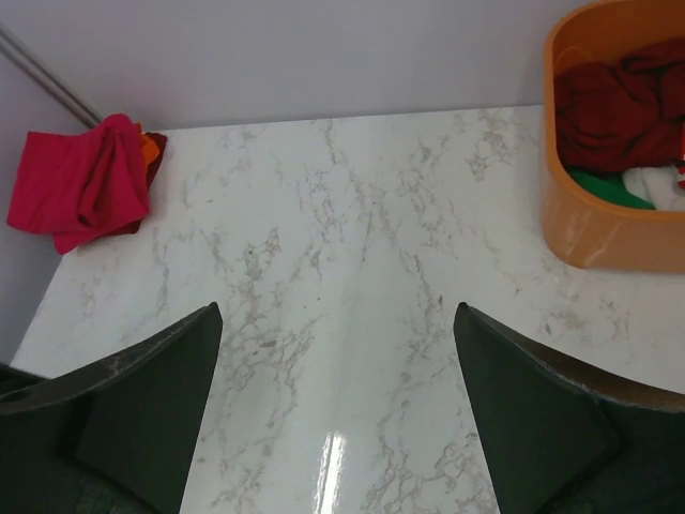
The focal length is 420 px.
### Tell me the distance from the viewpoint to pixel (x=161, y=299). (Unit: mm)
Estimated at 666 mm.

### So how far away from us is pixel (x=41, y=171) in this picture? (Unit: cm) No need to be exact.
Its depth is about 71 cm.

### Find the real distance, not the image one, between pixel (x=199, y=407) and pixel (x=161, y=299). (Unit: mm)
I get 590 mm.

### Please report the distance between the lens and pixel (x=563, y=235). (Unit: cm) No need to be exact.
Estimated at 46 cm.

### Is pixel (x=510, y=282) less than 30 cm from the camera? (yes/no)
No.

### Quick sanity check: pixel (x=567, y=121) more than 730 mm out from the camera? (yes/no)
No.

